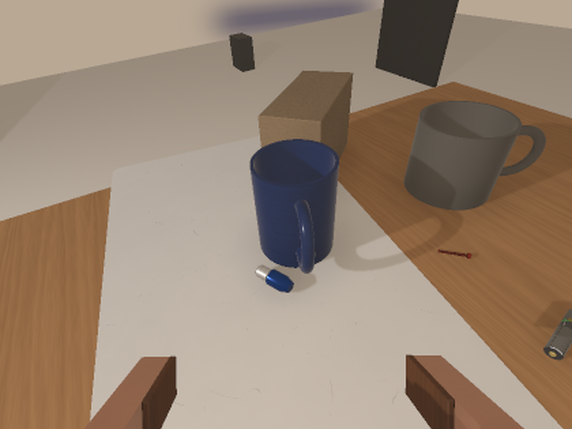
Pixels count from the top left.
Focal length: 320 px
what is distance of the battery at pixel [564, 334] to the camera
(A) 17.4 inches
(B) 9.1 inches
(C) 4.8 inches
(B)
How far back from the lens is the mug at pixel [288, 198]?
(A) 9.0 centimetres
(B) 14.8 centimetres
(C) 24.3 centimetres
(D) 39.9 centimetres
(C)
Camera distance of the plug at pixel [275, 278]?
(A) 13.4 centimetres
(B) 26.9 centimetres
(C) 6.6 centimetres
(B)
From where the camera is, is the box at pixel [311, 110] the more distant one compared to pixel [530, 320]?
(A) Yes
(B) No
(A)
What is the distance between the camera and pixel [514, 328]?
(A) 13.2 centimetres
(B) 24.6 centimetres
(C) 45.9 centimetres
(B)
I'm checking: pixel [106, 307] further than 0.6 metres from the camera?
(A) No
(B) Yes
(A)
